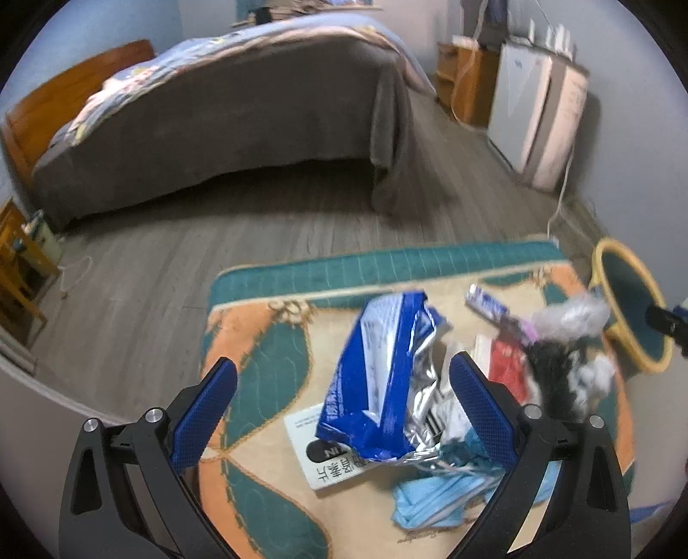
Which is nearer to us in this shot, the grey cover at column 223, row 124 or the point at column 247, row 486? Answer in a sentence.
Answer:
Of the point at column 247, row 486 and the grey cover at column 223, row 124, the one nearer the lens is the point at column 247, row 486.
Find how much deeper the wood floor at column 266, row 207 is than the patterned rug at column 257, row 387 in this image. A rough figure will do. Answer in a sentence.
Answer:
The depth of the wood floor at column 266, row 207 minus the depth of the patterned rug at column 257, row 387 comes out to 534 mm.
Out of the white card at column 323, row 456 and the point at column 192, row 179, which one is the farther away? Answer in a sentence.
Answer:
When the white card at column 323, row 456 and the point at column 192, row 179 are compared by camera distance, the farther is the point at column 192, row 179.
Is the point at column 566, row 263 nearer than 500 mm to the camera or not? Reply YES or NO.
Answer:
YES
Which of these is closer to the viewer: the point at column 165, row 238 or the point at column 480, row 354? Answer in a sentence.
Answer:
From the camera's viewpoint, the closer of the point at column 165, row 238 and the point at column 480, row 354 is the point at column 480, row 354.
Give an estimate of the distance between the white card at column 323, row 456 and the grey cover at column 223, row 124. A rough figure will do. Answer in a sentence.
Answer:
The real-world distance between the white card at column 323, row 456 and the grey cover at column 223, row 124 is approximately 769 mm.
